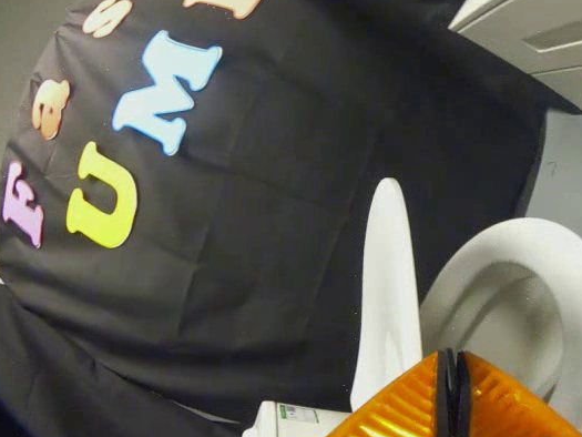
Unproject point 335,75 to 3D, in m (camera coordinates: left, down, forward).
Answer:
(-0.104, -0.490, 1.030)

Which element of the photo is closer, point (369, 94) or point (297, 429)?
point (297, 429)

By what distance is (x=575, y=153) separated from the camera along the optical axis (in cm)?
82.0

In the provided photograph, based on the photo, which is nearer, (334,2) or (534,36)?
(534,36)

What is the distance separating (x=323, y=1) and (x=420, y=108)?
0.54 m

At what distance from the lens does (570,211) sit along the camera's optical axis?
773mm

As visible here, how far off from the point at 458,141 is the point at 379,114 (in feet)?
0.92

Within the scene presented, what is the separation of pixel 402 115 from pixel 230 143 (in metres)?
0.54

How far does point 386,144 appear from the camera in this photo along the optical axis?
1055mm

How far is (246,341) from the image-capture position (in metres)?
1.12

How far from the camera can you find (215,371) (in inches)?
43.83

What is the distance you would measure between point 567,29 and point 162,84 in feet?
3.62

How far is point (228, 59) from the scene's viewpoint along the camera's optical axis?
3.391ft

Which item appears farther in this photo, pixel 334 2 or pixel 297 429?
pixel 334 2

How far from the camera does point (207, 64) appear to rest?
1.04 m

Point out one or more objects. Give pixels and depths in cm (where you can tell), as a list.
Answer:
- seat ring [554,277]
- black cloth wall [261,234]: 108.8 cm
- white box [284,428]: 52.1 cm

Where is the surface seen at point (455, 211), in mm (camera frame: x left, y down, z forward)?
(-523, -25, 1081)

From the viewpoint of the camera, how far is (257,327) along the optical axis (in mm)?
1113
